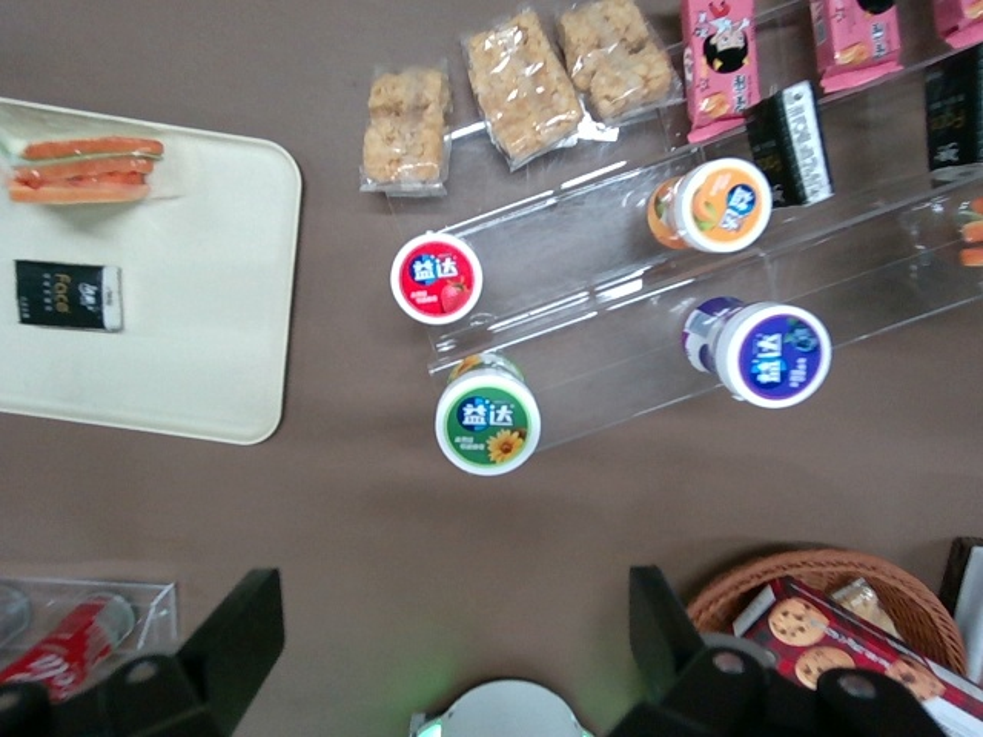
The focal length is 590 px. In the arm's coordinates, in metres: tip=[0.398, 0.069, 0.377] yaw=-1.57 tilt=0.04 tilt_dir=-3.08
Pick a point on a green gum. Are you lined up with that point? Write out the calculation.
Green gum: pixel (489, 429)
Where the gripper would land: (480, 422)
Gap right in the picture: about 0.005 m
Gap up in the picture: about -0.004 m
Picture right, in the arm's axes = (cos(yaw), sin(yaw)) = (cos(-1.57), sin(-1.57)) = (0.001, -1.000)
Picture up, in the arm's axes = (-sin(yaw), cos(yaw)) = (1.000, 0.001)
Move = gap right * picture right + gap up * picture up = 0.005 * (0.001, -1.000) + (-0.004) * (1.000, 0.001) = (-0.004, -0.005) m
Goal = tip + move = (0.398, 0.069) + (-0.004, -0.005) = (0.394, 0.064) m
Length of the move = sqrt((-0.004)^2 + (-0.005)^2) = 0.006 m
Lined up (within 0.02 m)? 0.006 < 0.02, so yes
